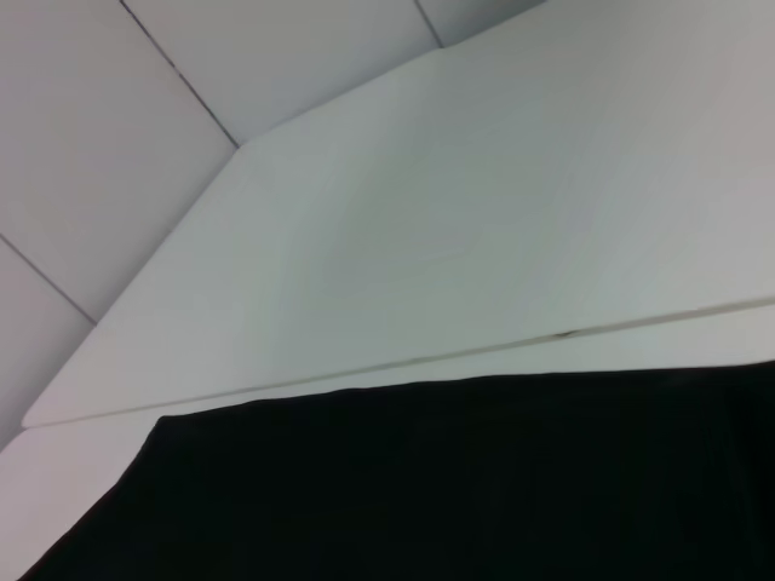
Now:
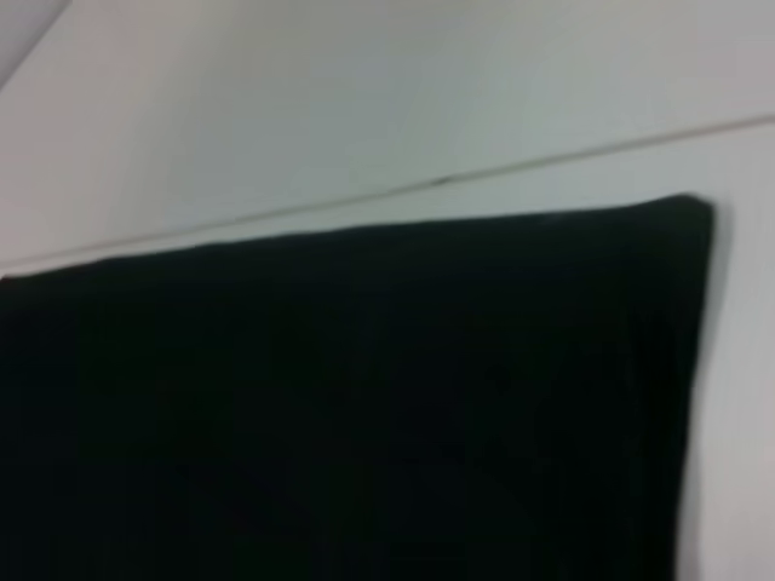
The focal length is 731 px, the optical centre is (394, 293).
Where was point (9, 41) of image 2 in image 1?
[169, 205]
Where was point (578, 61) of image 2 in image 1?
[692, 222]
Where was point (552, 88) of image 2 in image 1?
[669, 248]
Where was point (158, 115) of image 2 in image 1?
[299, 270]
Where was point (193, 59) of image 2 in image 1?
[330, 220]
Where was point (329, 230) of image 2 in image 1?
[458, 379]
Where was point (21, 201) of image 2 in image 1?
[177, 347]
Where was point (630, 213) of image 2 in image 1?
[755, 370]
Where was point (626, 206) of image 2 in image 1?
[751, 362]
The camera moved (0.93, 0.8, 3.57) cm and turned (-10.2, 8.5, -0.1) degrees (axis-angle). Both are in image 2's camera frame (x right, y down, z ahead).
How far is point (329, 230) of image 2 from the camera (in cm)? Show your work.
Same point in image 1: (458, 379)
Lens distortion: small
Corrected for the turn = (458, 379) rotated by (10.2, -8.5, 0.1) degrees = (349, 248)
Disparity in x = 349 - 329 = 20 px
Pixels from centre = 349 - 394 = -45 px
Depth = (focal length * move right - pixels from centre * move ahead) / disparity = (731 * 0.93 - (-45) * 3.57) / 20 = (679.83 - (-160.65)) / 20 = 840.48 / 20 = 42.0 cm
